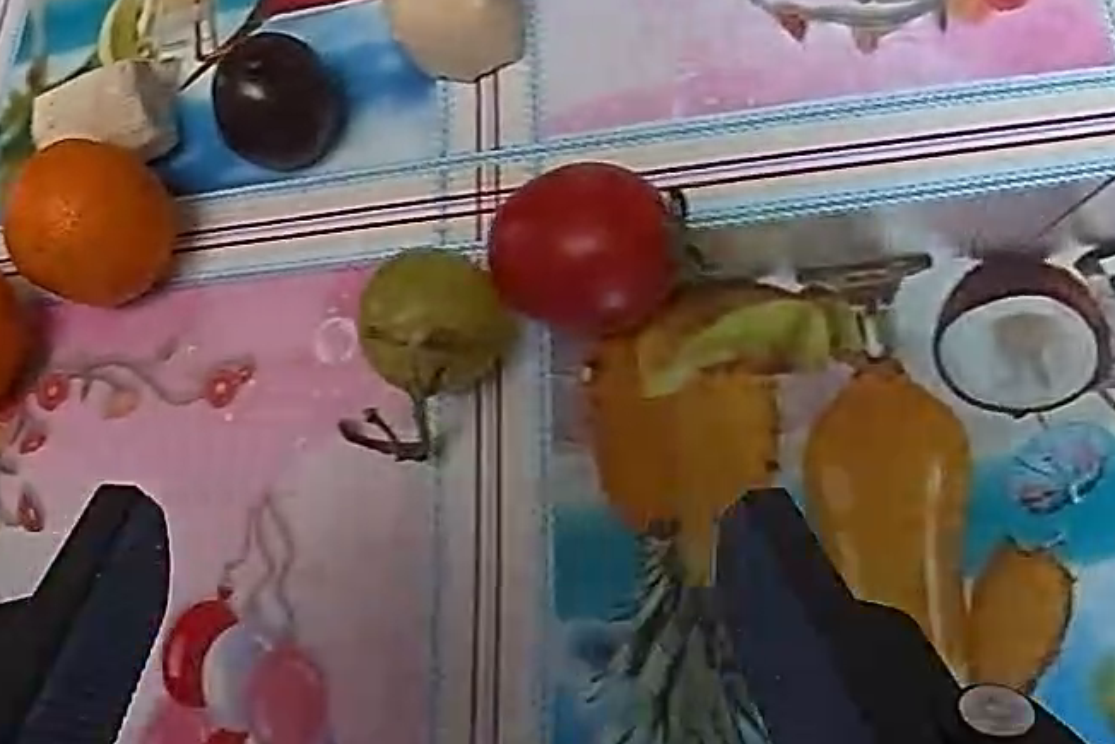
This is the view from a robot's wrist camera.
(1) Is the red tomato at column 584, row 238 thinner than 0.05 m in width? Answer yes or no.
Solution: Yes.
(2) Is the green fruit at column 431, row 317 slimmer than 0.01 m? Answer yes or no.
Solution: No.
